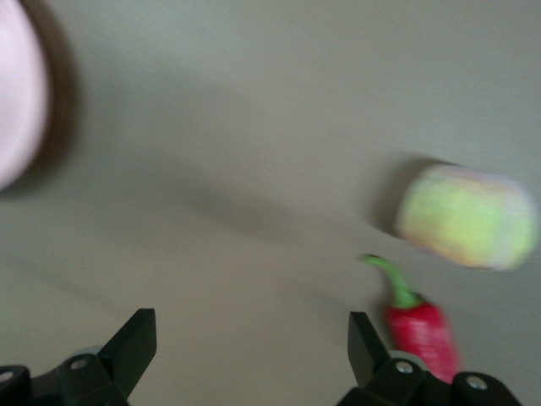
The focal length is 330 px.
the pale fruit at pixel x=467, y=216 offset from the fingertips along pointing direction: 1.2 inches
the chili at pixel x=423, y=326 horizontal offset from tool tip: right: 4.9 inches
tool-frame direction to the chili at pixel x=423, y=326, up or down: down
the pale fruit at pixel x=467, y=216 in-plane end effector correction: right: 4.8 inches, then up: 2.1 inches
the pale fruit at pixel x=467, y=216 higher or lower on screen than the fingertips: higher
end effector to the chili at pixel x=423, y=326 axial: 3.1 inches
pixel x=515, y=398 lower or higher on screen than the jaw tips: lower
